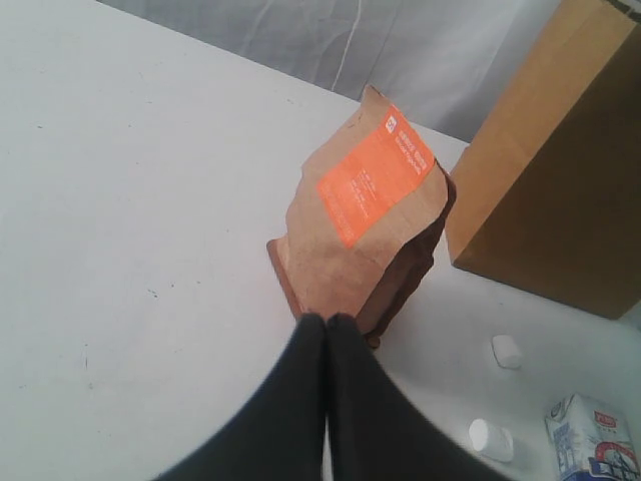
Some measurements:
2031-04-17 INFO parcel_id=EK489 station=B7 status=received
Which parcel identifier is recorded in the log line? The recorded parcel identifier is EK489.
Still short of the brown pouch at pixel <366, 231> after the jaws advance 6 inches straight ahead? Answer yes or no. yes
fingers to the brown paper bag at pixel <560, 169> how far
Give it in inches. 14.6
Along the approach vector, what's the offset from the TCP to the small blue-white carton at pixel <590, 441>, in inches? 7.4
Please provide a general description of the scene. A crumpled brown bag with an orange panel stands on a pale surface, with a large brown box-like object behind it to the right. Two small white items and a small printed package lie toward the lower right. Dark gripper fingers extend into view from the bottom edge.
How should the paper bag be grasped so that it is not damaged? Gently, without crushing the paper.
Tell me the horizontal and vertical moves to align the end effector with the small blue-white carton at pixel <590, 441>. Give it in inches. right 7.9, then down 8.4
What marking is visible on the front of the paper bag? The front of the bag bears a plain orange rectangular panel.
